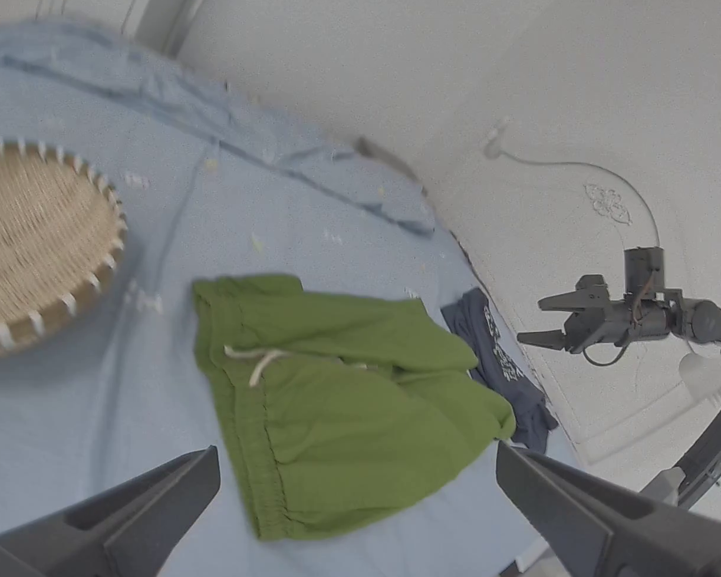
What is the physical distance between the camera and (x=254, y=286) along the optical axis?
393 millimetres

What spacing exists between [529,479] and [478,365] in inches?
25.44

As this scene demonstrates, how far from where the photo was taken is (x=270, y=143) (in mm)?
721

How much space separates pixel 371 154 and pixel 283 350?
147.0 centimetres

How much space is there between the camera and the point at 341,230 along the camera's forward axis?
28.12 inches

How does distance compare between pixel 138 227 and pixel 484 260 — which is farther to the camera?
pixel 484 260

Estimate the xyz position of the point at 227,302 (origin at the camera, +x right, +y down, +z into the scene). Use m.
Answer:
(-0.137, 0.013, 0.300)

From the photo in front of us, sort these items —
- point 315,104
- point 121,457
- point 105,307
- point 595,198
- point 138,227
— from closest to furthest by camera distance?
point 121,457, point 105,307, point 138,227, point 595,198, point 315,104

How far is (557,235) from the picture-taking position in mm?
989

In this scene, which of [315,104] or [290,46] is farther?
[315,104]

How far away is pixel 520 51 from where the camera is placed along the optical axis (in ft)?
4.52

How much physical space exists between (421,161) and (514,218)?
940 mm

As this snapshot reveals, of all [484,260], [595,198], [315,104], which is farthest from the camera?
[315,104]

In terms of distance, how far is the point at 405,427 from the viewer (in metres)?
0.38

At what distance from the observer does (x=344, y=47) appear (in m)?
1.38

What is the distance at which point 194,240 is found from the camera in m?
0.40

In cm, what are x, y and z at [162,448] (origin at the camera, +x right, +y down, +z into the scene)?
(-17.2, 13.7, 21.5)

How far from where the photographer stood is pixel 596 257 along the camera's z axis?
85.6 centimetres

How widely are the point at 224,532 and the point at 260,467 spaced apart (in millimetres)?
67

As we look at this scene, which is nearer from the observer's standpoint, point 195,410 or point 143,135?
point 195,410

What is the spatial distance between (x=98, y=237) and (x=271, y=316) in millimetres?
212

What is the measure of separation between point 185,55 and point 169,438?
1.80 metres

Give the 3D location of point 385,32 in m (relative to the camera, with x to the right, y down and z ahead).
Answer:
(0.133, -1.375, 1.357)
